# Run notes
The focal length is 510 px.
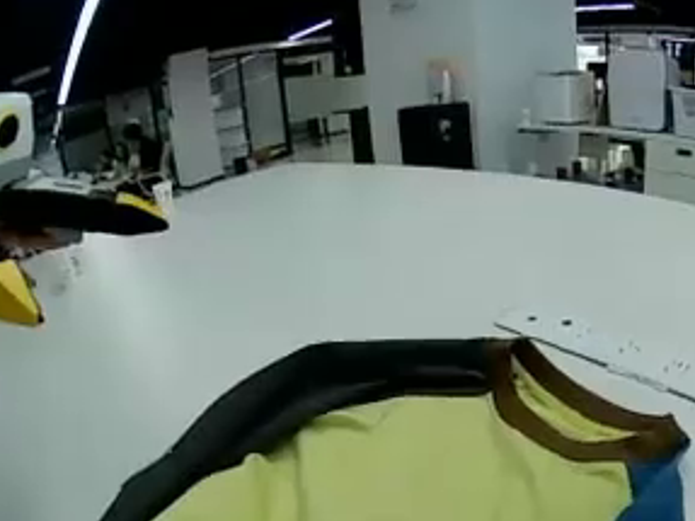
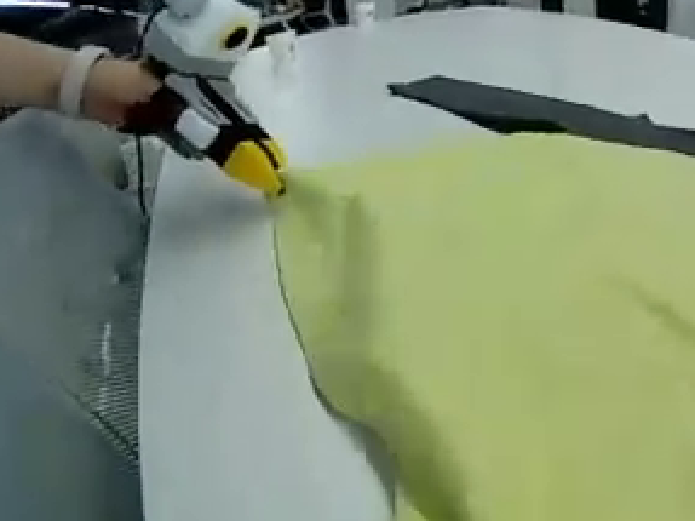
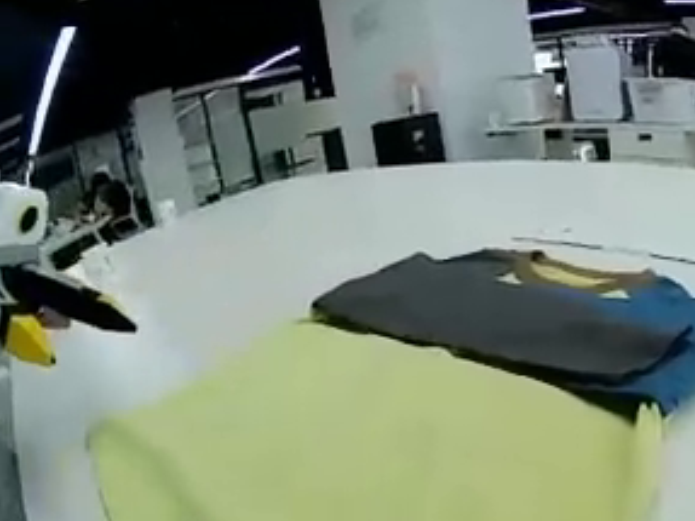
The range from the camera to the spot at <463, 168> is 123 cm.
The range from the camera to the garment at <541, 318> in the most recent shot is 35 cm.
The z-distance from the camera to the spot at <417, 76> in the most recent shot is 291 cm.
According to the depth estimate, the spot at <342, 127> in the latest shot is 352 cm from the camera.
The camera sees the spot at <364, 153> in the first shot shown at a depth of 370 cm.
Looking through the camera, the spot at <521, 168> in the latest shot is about 111 cm away.
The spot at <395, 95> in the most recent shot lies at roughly 307 cm from the camera.
